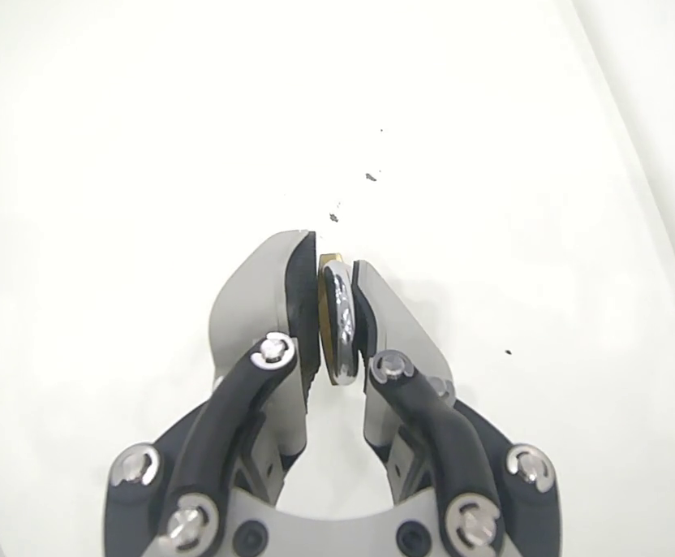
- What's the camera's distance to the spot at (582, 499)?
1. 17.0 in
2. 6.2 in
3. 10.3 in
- 2. 6.2 in
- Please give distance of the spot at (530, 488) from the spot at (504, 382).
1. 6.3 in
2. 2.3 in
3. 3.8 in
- 3. 3.8 in
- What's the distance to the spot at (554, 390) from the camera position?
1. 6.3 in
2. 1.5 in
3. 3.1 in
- 1. 6.3 in
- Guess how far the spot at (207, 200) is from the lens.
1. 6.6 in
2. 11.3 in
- 1. 6.6 in
